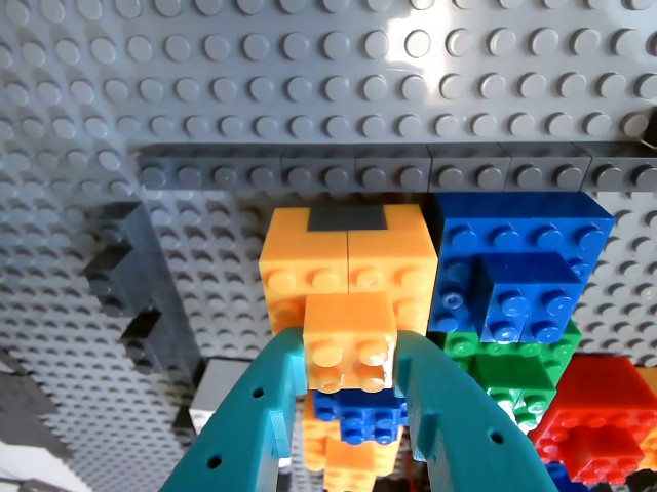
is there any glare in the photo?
yes, there's a bright shiny reflection on the grey surface near the top.

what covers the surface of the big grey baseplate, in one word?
studs

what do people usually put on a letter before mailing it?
a postage stamp

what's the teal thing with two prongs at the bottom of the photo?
it's the gripper, with its two fingers reaching in around a block.

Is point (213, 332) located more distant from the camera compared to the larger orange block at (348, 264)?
Yes

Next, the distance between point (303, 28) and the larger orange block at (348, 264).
45 millimetres

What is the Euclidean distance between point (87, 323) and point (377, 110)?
116 millimetres

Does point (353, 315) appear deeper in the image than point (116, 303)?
No

